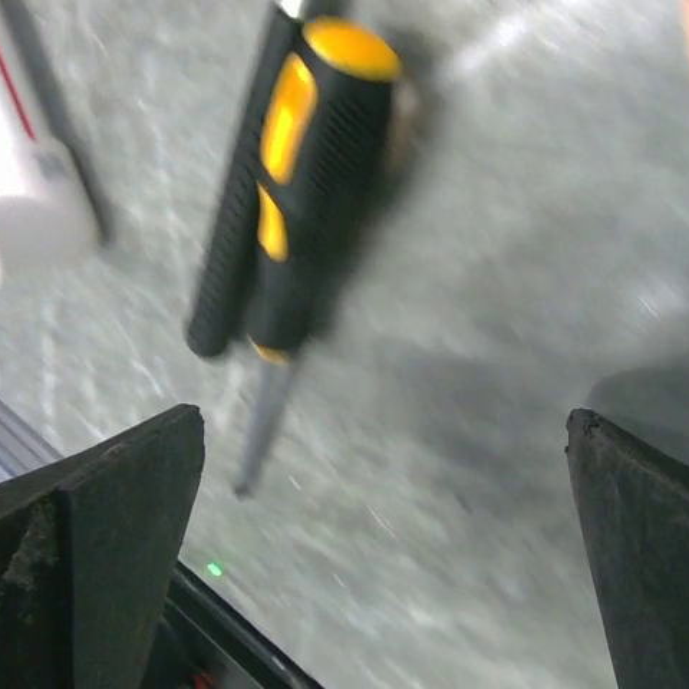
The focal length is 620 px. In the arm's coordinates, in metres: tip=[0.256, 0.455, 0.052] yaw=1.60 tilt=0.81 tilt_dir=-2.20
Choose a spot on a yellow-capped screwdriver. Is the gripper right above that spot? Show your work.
Yellow-capped screwdriver: at (330, 106)
Going straight down, the gripper lands at: (467, 370)
Offset right in the picture ≈ -0.020 m
Offset up in the picture ≈ 0.070 m
Picture right, in the arm's axes = (cos(yaw), sin(yaw)) = (cos(1.60), sin(1.60)) = (-0.029, 1.000)
Picture up, in the arm's axes = (-sin(yaw), cos(yaw)) = (-1.000, -0.029)
Move = offset right × picture right + offset up × picture up = -0.020 × (-0.029, 1.000) + 0.070 × (-1.000, -0.029) = (-0.069, -0.022) m
New position = tip + move = (0.256, 0.455) + (-0.069, -0.022) = (0.187, 0.433) m
Length of the move = √((-0.069)² + (-0.022)²) = 0.072 m
Lined up (within 0.02 m)? 0.072 ≥ 0.02, so no
